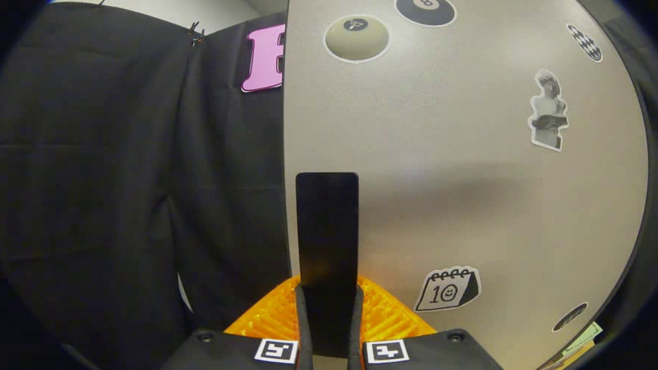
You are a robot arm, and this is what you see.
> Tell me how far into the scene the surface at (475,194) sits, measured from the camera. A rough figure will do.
Approximately 12 centimeters.
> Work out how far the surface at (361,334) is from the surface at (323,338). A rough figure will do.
Approximately 6 centimeters.
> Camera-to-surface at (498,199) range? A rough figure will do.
Approximately 12 centimeters.
